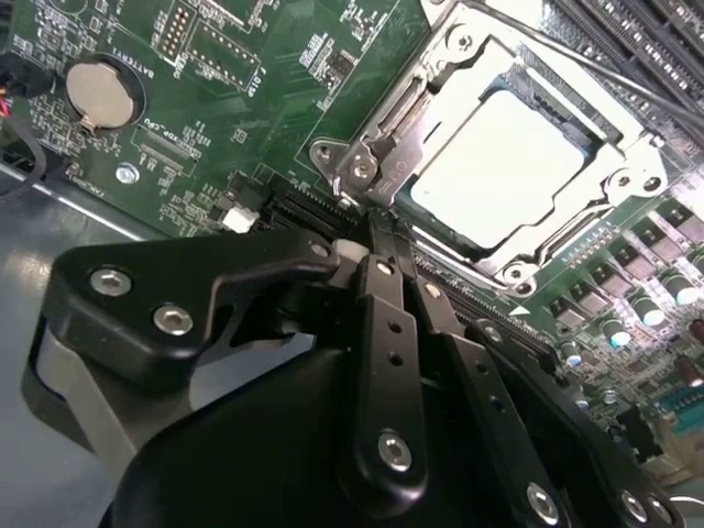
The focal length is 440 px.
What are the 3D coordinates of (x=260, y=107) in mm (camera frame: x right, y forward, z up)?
(-28, 136, 48)

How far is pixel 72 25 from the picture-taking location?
0.410 feet

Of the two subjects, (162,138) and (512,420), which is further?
(162,138)

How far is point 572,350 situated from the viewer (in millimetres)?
183

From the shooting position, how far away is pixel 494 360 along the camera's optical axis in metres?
0.109

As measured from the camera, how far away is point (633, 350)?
18.8 cm

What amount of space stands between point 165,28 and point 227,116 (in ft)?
0.095

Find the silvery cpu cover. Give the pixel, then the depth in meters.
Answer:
(439,68), 0.122 meters

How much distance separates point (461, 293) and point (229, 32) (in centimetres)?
12.2

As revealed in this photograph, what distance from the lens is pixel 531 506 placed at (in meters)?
0.063

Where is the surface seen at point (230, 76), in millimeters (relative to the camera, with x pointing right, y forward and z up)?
(-36, 131, 56)

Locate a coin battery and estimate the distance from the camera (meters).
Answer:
[97,90], 0.130 meters

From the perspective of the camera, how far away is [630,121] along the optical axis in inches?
5.17

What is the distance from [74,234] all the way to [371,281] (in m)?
0.106

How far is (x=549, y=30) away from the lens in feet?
0.388

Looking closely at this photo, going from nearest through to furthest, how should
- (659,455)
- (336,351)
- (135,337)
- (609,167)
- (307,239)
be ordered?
(135,337) < (336,351) < (307,239) < (609,167) < (659,455)

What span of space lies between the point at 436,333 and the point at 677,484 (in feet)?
0.578

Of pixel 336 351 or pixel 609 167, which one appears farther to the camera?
pixel 609 167

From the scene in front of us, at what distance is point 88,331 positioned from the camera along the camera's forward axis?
0.214 feet

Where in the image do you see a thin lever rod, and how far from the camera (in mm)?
[594, 66], 123 mm
